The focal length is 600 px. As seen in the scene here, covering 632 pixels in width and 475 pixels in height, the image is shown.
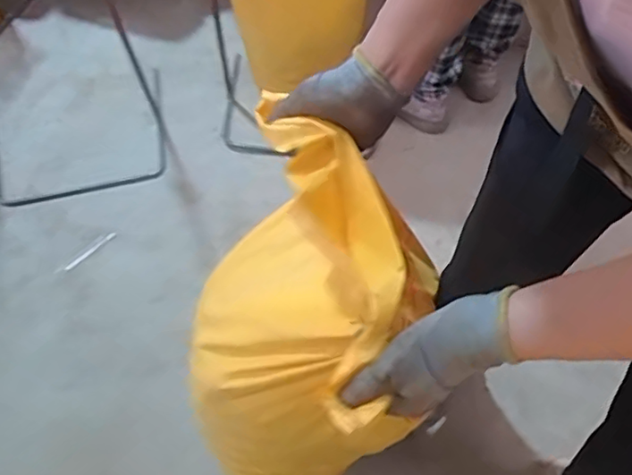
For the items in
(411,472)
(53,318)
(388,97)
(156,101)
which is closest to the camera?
(388,97)

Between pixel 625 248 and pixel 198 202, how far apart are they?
985 mm

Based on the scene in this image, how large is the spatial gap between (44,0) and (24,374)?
1111 millimetres

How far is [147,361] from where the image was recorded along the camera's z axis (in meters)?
1.151

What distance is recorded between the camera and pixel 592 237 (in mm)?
638

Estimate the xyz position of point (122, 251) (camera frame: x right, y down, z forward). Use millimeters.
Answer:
(-404, 32, 1326)

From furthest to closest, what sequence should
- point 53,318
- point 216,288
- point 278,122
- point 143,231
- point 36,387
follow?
point 143,231 → point 53,318 → point 36,387 → point 216,288 → point 278,122

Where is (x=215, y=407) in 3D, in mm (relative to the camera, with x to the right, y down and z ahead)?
(-112, 195, 694)

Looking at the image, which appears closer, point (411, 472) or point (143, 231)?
point (411, 472)

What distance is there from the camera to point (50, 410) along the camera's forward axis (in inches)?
42.18

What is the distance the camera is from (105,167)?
1448 mm

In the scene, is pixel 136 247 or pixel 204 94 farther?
pixel 204 94

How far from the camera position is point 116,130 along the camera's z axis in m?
1.514

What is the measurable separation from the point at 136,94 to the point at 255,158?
35.3cm

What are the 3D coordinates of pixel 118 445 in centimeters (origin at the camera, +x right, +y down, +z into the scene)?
(-33.4, 35.6, 105.8)

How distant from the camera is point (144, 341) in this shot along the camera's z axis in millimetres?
1186

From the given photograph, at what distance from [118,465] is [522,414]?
721 mm

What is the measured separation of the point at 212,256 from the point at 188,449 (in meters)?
0.413

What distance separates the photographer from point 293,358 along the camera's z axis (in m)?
0.570

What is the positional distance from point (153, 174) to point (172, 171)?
4.2 cm

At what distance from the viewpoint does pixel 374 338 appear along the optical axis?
44.9 centimetres

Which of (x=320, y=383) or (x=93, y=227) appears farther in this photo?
(x=93, y=227)

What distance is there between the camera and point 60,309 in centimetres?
123.7
